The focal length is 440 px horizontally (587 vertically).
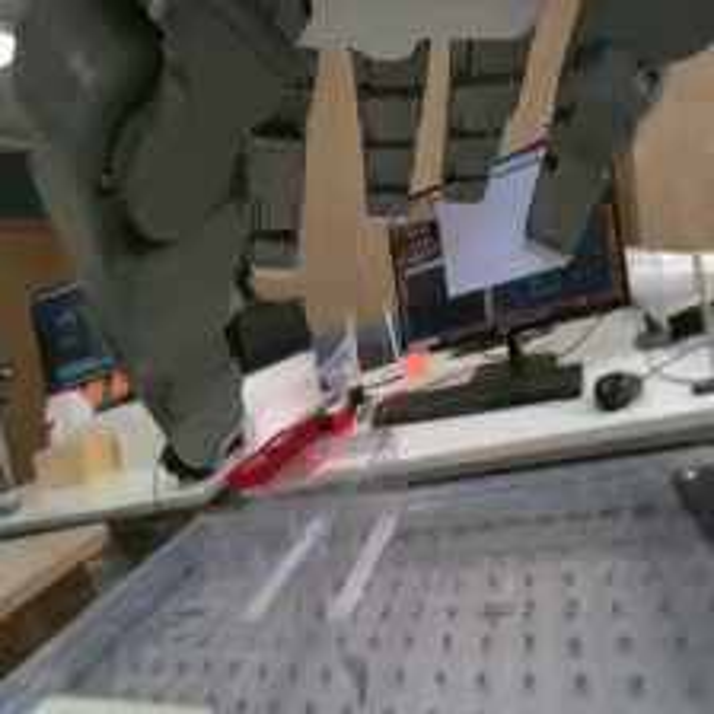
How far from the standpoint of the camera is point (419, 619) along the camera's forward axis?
298 mm

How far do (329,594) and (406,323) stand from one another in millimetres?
893

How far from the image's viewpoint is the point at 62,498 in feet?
3.847

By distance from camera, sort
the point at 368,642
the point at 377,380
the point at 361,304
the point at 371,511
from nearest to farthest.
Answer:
1. the point at 368,642
2. the point at 371,511
3. the point at 377,380
4. the point at 361,304

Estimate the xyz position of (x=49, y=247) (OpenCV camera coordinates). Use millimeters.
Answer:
(-2693, -705, 3735)

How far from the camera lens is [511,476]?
0.448 metres

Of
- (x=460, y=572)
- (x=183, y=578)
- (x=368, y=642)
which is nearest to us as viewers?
(x=368, y=642)

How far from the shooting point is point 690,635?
229 millimetres

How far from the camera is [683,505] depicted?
0.327 meters

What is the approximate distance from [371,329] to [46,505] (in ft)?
5.996

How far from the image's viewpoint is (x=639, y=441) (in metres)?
0.664

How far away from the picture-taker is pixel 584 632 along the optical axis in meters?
0.249

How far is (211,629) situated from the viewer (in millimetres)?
348

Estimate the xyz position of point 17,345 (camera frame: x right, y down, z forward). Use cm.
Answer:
(-272.2, -5.7, 342.4)

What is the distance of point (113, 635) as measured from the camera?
0.390 meters

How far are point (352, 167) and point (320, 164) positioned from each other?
0.234 m

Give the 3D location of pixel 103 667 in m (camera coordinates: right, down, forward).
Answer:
(-0.209, 0.191, 0.351)

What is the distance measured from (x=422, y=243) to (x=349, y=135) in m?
1.910

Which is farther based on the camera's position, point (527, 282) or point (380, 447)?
point (527, 282)

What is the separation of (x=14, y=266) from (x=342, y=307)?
2716 millimetres

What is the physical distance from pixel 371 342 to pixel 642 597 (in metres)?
2.428

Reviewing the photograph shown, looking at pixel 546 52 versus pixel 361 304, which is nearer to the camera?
pixel 546 52

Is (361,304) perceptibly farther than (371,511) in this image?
Yes
